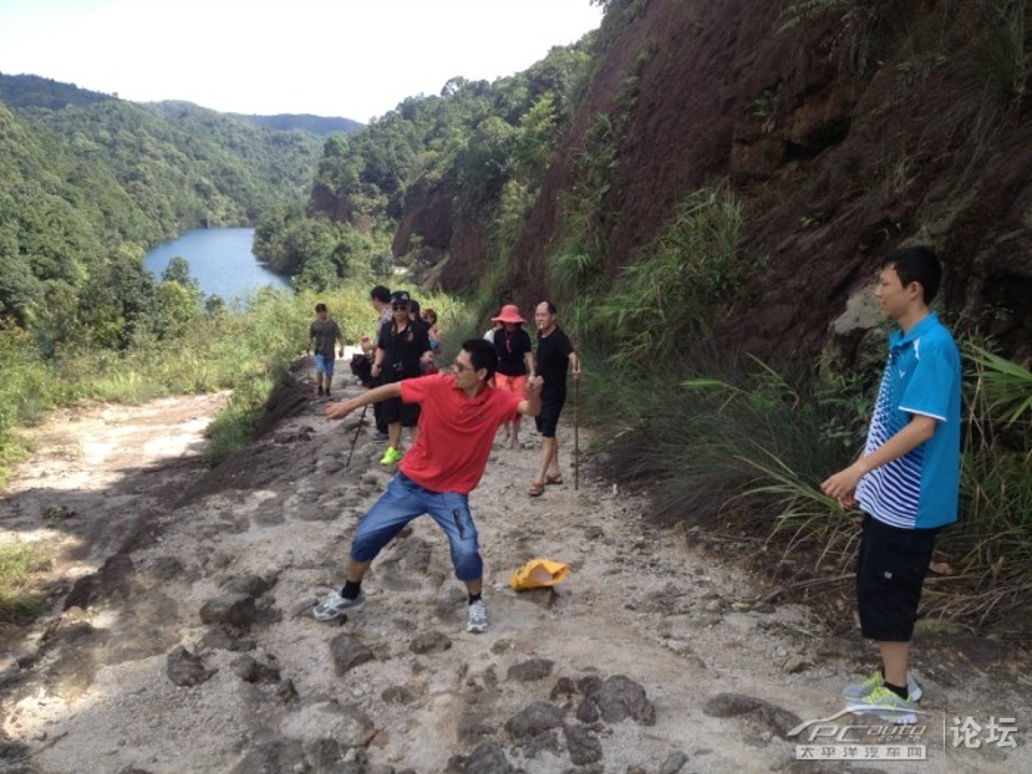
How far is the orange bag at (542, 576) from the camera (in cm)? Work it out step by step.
Opposite edges: (510, 578), (568, 571)
Real size ≈ 34.5 cm
Size in pixels = √((568 − 510)² + (578 − 571)²) = 58 px
Focal length ≈ 750 px
Depth = focal length × real size / size in pixels = 750 × 34.5 / 58 = 446.1 cm
